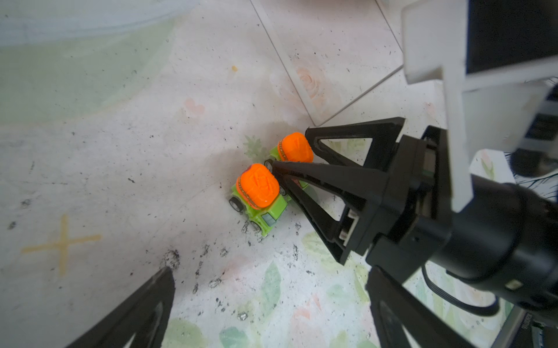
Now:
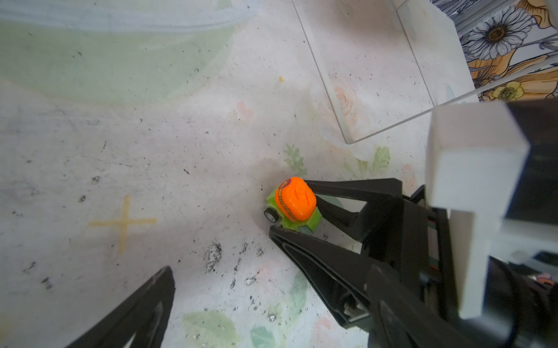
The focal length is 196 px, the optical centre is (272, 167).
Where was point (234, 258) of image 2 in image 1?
[195, 262]
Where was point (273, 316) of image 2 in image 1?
[244, 314]
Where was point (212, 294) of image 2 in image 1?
hidden
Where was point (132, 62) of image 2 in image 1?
[57, 73]
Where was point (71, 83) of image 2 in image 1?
out of view
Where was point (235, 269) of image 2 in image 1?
[197, 273]
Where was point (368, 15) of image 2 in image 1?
out of view
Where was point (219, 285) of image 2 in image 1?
[180, 292]
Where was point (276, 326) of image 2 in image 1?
[248, 324]
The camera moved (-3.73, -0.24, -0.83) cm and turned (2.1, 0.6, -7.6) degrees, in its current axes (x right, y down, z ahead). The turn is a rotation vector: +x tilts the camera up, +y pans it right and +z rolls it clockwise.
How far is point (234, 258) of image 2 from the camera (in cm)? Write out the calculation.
Match in image 1: (195, 262)
Lens distortion: small, but non-square pixels can throw off triangulation
Estimated depth ~ 14.7 cm
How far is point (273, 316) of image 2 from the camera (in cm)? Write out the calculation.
Match in image 1: (244, 314)
Lens distortion: small, but non-square pixels can throw off triangulation
Estimated depth ~ 15.2 cm
